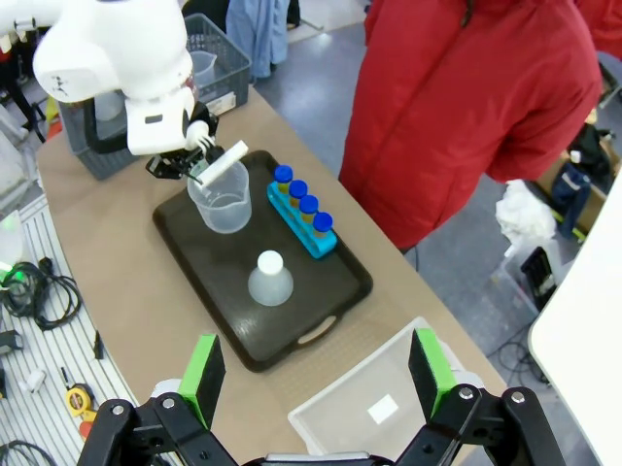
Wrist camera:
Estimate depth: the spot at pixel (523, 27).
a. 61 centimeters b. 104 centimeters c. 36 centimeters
c

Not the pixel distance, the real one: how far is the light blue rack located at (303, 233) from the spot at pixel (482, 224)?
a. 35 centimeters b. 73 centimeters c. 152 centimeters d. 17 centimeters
c

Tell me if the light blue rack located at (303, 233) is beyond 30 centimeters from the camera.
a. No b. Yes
b

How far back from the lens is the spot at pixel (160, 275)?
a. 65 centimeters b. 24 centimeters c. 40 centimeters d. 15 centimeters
a

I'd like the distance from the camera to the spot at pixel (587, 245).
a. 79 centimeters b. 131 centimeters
a

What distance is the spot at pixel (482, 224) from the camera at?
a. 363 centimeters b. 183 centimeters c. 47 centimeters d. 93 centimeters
b

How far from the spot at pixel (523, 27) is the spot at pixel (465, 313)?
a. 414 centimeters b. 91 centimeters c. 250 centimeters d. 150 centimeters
d

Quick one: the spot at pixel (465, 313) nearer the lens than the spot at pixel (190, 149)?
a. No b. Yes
a

